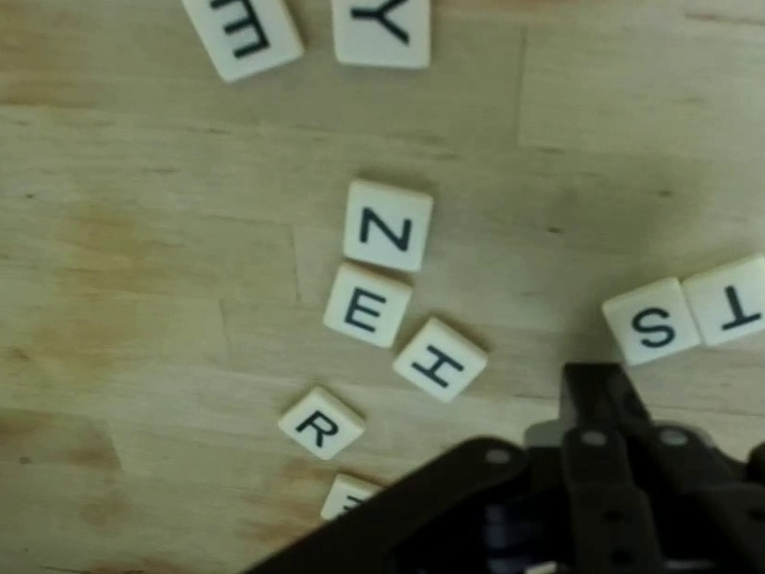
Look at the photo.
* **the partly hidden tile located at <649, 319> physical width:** 0.018 m
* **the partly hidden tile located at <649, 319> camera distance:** 0.164 m
